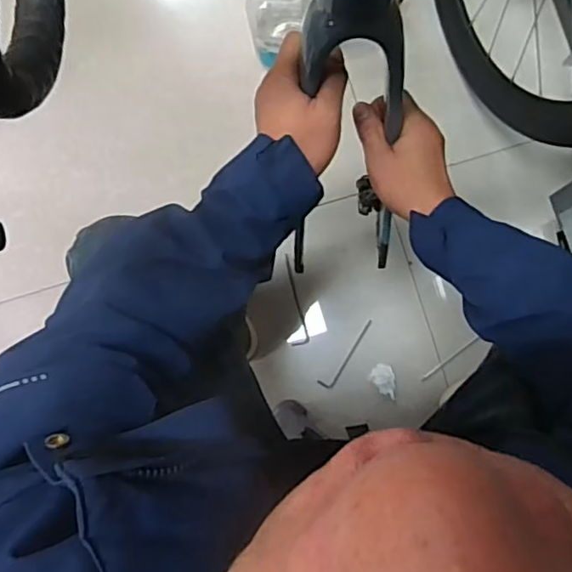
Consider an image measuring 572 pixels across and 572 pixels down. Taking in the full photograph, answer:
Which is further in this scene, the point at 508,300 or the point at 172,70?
the point at 172,70

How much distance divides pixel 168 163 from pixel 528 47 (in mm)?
628

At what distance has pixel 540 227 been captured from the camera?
105.1 cm

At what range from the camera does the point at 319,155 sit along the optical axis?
0.504 m

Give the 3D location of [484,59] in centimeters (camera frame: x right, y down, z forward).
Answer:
(33.5, -38.2, 99.8)

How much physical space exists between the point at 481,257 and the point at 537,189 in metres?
0.619

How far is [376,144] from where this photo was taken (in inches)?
21.97

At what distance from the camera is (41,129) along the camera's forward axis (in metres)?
1.069

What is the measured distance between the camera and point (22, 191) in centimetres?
106.9

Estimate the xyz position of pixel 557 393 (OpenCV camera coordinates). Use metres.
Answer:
(0.217, 0.086, 0.469)

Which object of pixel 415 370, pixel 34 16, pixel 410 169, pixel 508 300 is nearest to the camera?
pixel 34 16

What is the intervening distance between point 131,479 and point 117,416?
0.114 metres

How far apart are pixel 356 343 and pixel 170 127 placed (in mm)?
524

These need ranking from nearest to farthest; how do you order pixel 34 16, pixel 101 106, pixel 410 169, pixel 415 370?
pixel 34 16
pixel 410 169
pixel 415 370
pixel 101 106

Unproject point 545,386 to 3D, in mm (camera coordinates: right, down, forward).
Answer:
(212, 82, 480)

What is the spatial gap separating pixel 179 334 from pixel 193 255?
6.4cm

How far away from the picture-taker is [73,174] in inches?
42.36

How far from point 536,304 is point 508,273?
0.034m

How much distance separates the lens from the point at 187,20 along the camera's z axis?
1166 millimetres

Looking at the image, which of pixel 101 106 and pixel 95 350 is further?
pixel 101 106

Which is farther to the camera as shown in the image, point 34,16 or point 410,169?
point 410,169

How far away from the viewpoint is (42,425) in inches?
13.20

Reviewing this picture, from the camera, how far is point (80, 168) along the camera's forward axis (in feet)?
3.539
